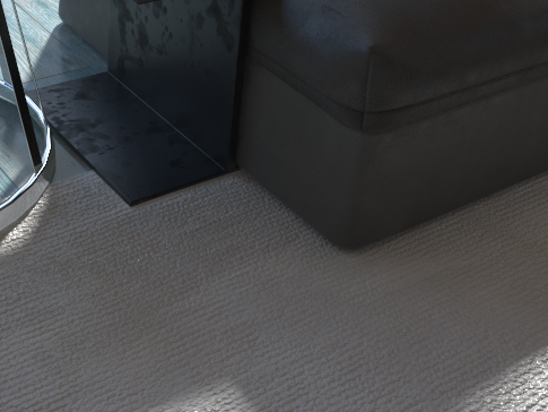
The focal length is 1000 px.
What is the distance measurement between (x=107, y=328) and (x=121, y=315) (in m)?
0.03

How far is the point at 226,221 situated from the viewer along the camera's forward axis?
166 centimetres

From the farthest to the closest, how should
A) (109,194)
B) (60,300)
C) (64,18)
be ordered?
(64,18) > (109,194) > (60,300)

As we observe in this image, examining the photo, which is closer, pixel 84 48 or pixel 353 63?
pixel 353 63

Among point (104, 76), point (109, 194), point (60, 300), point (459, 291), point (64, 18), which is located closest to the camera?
point (60, 300)

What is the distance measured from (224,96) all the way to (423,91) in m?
0.36

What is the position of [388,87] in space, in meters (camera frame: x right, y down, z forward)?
(0.17, -0.18, 1.49)

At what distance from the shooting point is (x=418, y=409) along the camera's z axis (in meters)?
1.36

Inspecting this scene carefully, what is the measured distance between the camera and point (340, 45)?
58.5 inches

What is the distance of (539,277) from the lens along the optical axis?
5.34 ft

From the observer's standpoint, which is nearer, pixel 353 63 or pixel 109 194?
pixel 353 63

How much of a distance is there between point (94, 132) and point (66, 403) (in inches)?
25.6

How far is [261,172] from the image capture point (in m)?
1.72

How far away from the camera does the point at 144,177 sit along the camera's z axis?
1.73 m

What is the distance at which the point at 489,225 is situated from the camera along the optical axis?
173cm

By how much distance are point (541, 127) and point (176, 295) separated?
2.39 feet

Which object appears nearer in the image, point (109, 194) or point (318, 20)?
point (318, 20)

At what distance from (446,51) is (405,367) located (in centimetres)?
48

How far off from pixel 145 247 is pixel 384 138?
1.35 feet

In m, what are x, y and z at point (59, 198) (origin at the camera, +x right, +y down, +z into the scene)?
(-0.36, -0.01, 1.67)

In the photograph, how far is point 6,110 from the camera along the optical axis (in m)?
1.88

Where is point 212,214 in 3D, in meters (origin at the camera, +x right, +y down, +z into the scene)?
(-0.10, 0.01, 1.67)

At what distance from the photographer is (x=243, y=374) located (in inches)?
54.3
